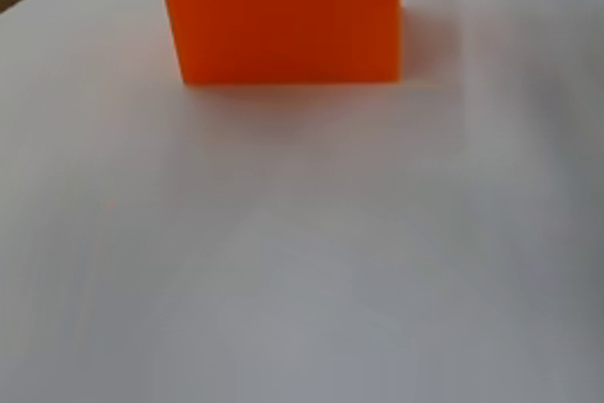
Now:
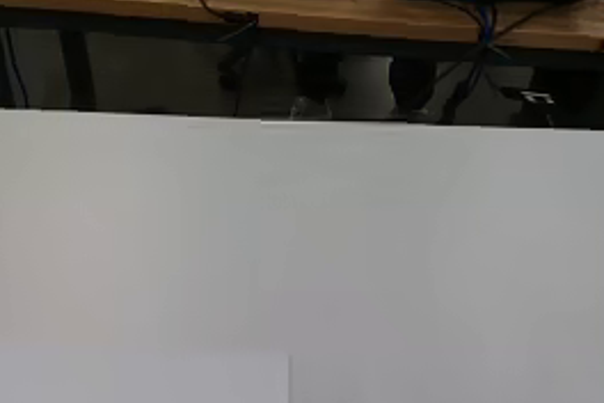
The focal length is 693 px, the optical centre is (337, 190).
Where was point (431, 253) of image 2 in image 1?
out of view
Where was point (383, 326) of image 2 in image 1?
out of view
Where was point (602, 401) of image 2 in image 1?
out of view
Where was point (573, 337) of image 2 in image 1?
out of view
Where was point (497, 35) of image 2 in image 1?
out of view
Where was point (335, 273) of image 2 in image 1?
out of view
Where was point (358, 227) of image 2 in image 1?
out of view
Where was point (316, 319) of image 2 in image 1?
out of view
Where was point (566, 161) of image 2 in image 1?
out of view
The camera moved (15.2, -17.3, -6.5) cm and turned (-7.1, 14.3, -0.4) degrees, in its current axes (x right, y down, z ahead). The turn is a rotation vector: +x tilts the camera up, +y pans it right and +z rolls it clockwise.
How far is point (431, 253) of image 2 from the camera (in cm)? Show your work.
In image 1: out of view, so can't triangulate
Depth by eye ≈ 59.5 cm
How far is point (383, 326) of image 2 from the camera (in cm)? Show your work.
In image 1: out of view, so can't triangulate
Depth by eye ≈ 53.1 cm
